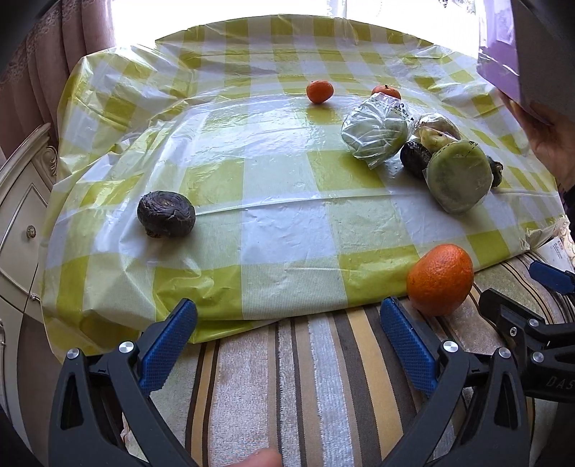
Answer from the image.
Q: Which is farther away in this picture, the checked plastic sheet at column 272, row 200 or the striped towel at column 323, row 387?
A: Of the pair the checked plastic sheet at column 272, row 200 and the striped towel at column 323, row 387, the one farther out is the checked plastic sheet.
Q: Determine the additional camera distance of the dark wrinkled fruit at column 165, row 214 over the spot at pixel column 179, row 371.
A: With the spot at pixel column 179, row 371 set to zero depth, the dark wrinkled fruit at column 165, row 214 sits at 2.2 centimeters.
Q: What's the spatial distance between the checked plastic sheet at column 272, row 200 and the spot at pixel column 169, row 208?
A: Measured in 3D, the distance from the checked plastic sheet at column 272, row 200 to the spot at pixel column 169, row 208 is 7.3 centimeters.
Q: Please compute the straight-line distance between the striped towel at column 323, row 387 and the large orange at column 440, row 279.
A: Going straight from the striped towel at column 323, row 387 to the large orange at column 440, row 279 covers 7.6 centimeters.
